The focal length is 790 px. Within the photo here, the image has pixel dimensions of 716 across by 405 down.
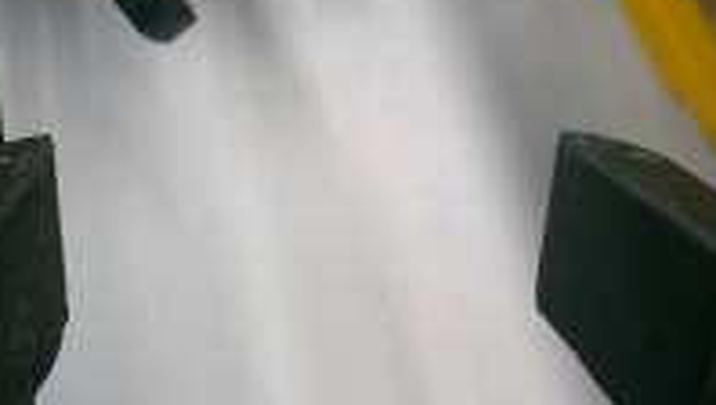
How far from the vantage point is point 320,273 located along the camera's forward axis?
1.025ft

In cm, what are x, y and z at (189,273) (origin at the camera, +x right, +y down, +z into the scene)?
(-6.9, 2.9, 31.2)

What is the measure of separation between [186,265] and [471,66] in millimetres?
149

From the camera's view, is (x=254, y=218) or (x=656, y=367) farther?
(x=254, y=218)

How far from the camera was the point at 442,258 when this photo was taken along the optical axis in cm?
31.5

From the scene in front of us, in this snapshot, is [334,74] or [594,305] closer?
[594,305]

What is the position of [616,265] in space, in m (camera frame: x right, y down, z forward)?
(0.030, 0.008, 0.098)

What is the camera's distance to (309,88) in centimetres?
34.6

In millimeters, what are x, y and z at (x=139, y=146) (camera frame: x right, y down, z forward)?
(-96, -25, 335)

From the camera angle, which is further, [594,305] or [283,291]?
[283,291]

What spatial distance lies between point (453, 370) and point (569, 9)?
17.0 centimetres

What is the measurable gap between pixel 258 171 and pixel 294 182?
0.64 inches

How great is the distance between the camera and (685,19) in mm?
335

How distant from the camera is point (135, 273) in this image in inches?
12.28

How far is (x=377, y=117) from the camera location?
34.0cm

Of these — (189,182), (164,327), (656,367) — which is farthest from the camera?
(189,182)

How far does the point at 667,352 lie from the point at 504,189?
9.43 inches

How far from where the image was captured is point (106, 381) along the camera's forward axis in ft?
0.966

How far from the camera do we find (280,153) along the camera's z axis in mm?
333

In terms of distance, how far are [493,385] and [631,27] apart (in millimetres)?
169

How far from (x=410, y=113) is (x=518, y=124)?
0.146 ft

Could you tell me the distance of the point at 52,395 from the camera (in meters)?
0.292

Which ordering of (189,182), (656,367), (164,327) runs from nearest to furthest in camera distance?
(656,367) < (164,327) < (189,182)
